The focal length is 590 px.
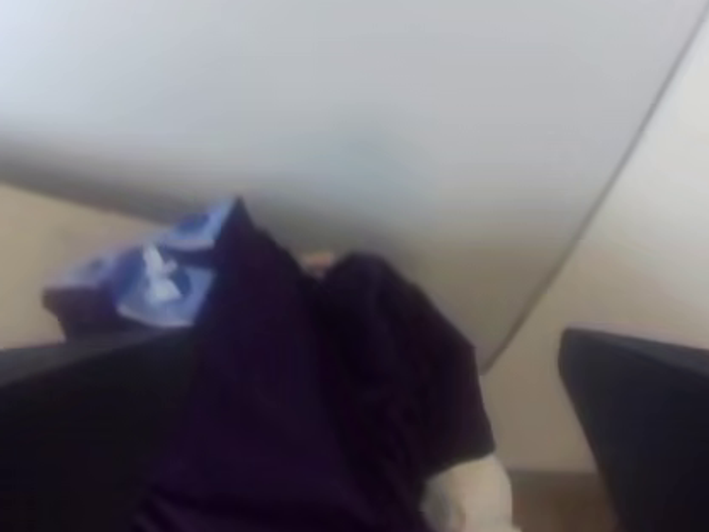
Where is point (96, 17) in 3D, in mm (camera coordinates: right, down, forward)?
(-284, -258, 545)

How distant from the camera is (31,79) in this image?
590 millimetres

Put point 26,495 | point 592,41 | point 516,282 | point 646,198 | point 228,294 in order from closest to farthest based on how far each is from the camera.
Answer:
point 26,495
point 228,294
point 592,41
point 646,198
point 516,282

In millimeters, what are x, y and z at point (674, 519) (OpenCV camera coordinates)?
(45, 38, 70)

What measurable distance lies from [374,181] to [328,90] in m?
0.137

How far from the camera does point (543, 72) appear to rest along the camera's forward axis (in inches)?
23.75

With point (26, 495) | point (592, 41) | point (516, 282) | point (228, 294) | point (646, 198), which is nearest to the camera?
point (26, 495)

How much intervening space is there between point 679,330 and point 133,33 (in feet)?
2.371

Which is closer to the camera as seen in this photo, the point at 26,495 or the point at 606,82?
the point at 26,495

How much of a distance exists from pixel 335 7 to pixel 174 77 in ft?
0.642

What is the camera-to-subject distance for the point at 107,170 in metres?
0.686

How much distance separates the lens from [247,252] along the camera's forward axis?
35.3 centimetres

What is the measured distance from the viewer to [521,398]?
940mm

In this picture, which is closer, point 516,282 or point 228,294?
point 228,294

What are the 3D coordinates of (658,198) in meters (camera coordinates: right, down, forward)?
(0.377, -0.077, 0.653)

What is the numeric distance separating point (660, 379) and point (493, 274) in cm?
77.8

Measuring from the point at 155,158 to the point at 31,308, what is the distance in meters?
0.330

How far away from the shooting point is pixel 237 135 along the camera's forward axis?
25.82 inches

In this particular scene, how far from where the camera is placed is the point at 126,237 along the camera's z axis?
1.525 feet

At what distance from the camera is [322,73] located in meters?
0.603

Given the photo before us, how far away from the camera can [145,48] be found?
574 millimetres

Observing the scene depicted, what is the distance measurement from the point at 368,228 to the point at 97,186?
0.360 m
